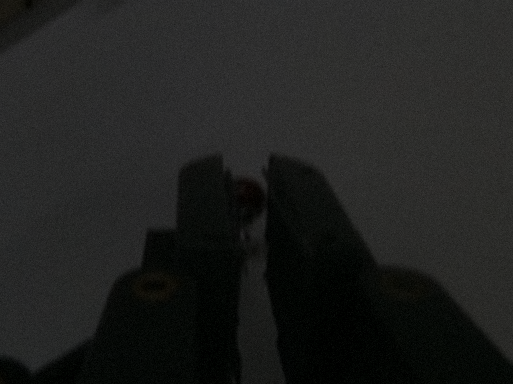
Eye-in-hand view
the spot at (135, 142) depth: 13.3 centimetres
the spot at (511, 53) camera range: 16.2 centimetres
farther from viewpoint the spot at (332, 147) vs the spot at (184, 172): The spot at (332, 147)
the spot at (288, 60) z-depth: 15.0 centimetres
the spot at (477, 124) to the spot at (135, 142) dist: 9.1 centimetres
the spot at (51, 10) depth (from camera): 14.4 centimetres
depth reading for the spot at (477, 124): 15.1 centimetres
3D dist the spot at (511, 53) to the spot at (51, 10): 13.2 centimetres
